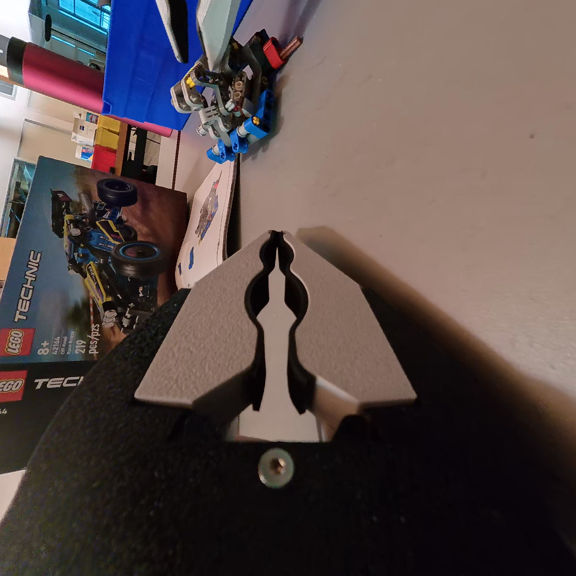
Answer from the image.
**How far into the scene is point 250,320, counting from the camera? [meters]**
0.085

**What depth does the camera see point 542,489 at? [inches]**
2.8

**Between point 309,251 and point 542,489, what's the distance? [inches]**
3.5

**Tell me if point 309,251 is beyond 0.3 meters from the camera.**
No.

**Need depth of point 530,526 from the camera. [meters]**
0.051

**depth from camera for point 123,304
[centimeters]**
26.1

